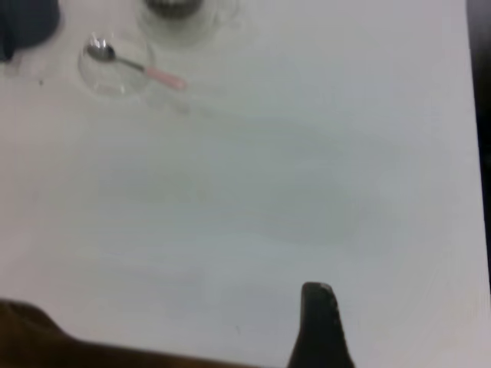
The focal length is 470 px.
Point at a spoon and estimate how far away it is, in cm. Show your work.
Location: (101, 51)
Edges: (88, 43), (181, 90)
Apparent size = sqrt((181 - 88)**2 + (90 - 43)**2) = 104 px
Real size ~ 12.8 cm
Depth = focal length * real size / apparent size = 470 * 12.8 / 104 = 57.8 cm
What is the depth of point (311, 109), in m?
0.554
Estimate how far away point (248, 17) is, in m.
0.603
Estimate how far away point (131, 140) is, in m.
0.519
